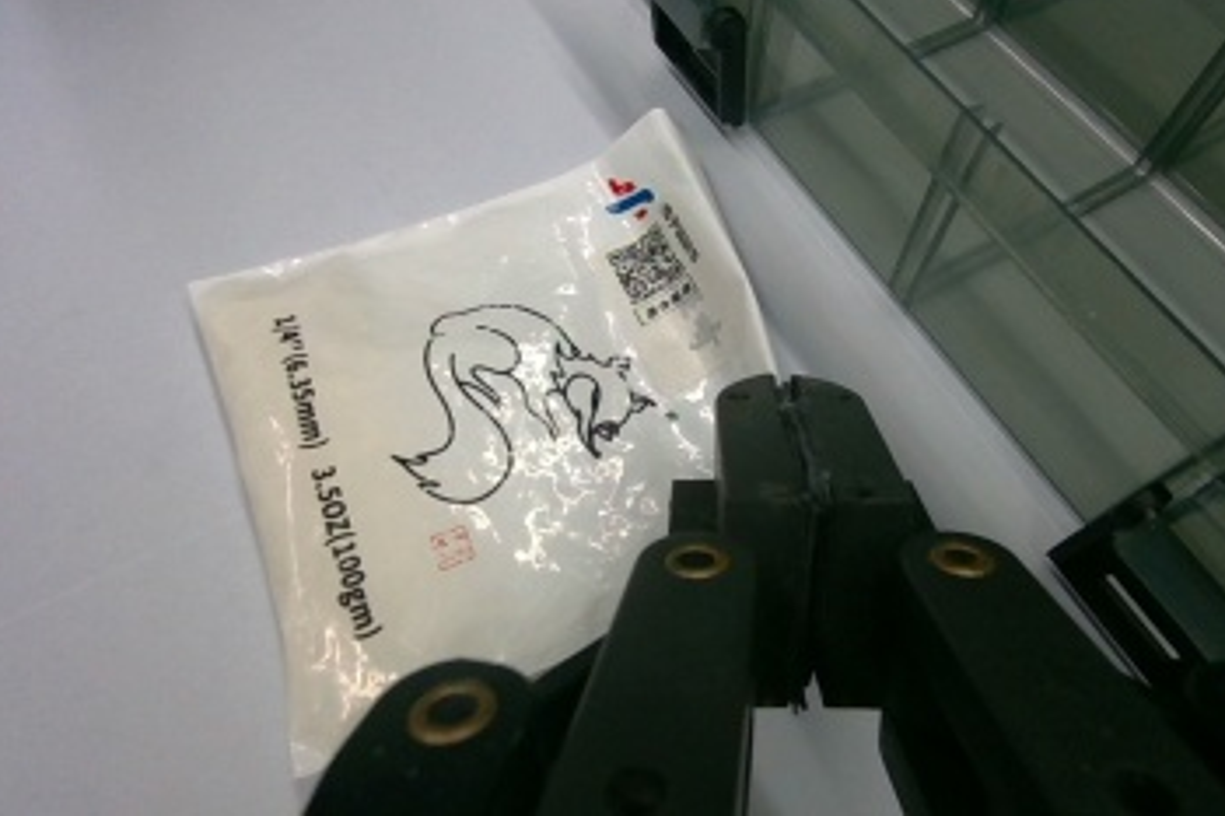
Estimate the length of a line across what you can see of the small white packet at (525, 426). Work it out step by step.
Physical size: about 7.8 cm
Edges: (258, 526), (763, 338)
Size in pixels = sqrt((763 - 258)^2 + (526 - 338)^2) = 539 px
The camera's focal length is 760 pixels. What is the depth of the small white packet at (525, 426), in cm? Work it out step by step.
Depth = focal length * physical size / size in pixels = 760 * 7.8 / 539 = 11.0 cm
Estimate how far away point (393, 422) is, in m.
0.116
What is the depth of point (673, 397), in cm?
11.5
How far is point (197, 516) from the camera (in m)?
0.109
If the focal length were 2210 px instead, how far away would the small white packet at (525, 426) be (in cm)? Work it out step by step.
Depth = focal length * physical size / size in pixels = 2210 * 7.8 / 539 = 32.0 cm
